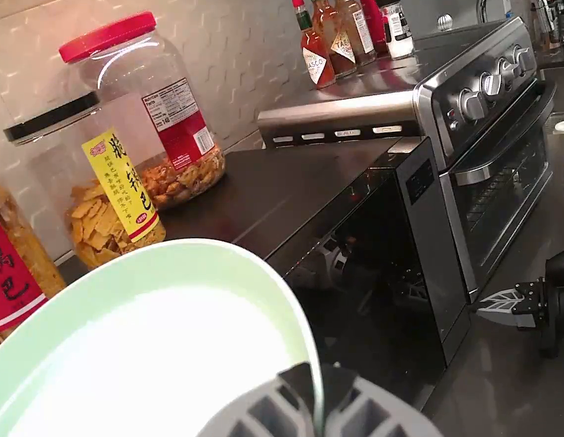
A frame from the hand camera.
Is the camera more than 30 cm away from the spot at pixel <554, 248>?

yes

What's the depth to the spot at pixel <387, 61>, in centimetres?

75 cm

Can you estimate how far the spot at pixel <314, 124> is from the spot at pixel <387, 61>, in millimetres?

178 mm

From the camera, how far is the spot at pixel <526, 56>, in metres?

0.74 m

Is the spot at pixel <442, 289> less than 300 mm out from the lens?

no

